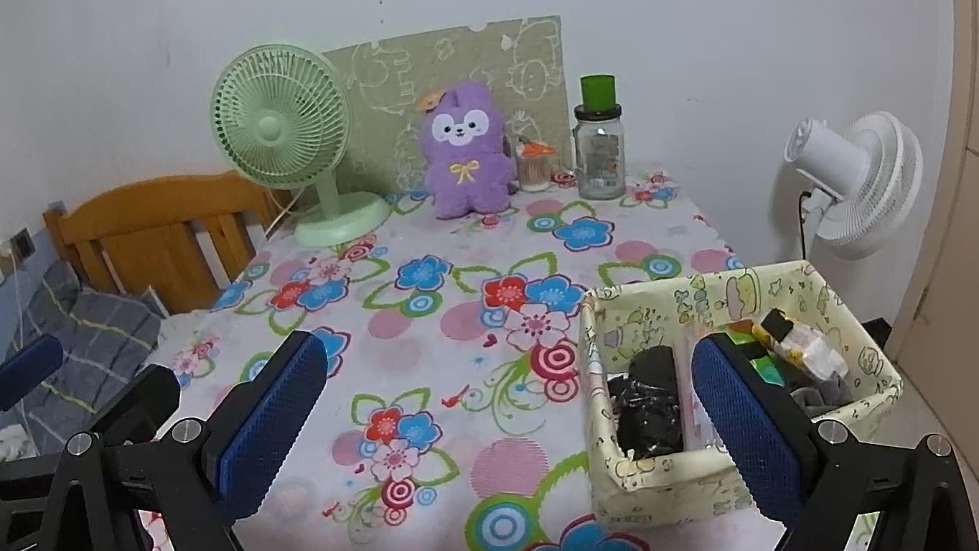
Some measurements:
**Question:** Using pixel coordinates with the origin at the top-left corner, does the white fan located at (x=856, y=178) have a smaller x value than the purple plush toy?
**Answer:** no

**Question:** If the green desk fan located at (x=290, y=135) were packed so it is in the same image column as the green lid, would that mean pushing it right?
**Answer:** yes

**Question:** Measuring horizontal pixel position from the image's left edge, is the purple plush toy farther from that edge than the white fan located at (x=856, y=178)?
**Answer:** no

